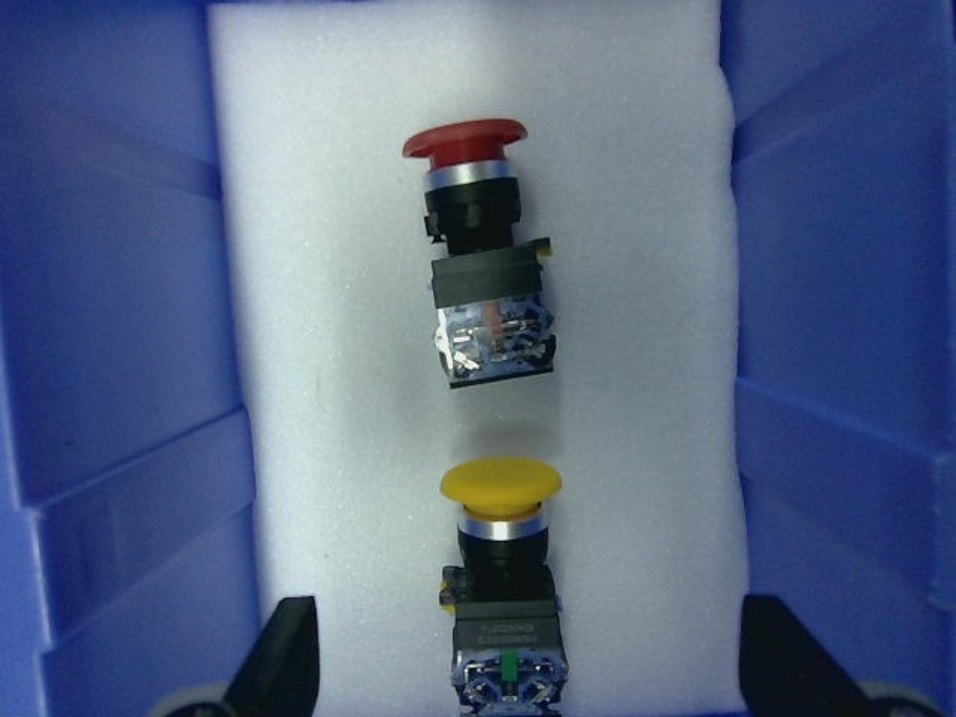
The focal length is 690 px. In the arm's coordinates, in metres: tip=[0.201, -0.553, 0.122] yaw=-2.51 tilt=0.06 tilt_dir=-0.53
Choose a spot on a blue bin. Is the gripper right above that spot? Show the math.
Blue bin: at (127, 578)
Where the gripper would land: (528, 539)
Gap right in the image ≈ -0.099 m
Gap up in the image ≈ 0.007 m (as if seen from straight overhead; perspective puts the point's pixel below the landing spot)
Image right, in the arm's axes = (cos(yaw), sin(yaw)) = (cos(-2.51), sin(-2.51)) = (-0.807, -0.590)
Image up, in the arm's axes = (-sin(yaw), cos(yaw)) = (0.590, -0.807)
Move = gap right × image right + gap up × image up = -0.099 × (-0.807, -0.590) + 0.007 × (0.590, -0.807) = (0.084, 0.053) m
Target = tip + move = (0.201, -0.553) + (0.084, 0.053) = (0.285, -0.500) m
Length of the move = √(0.084² + 0.053²) = 0.099 m
Lined up (within 0.02 m)? 0.099 ≥ 0.02, so no
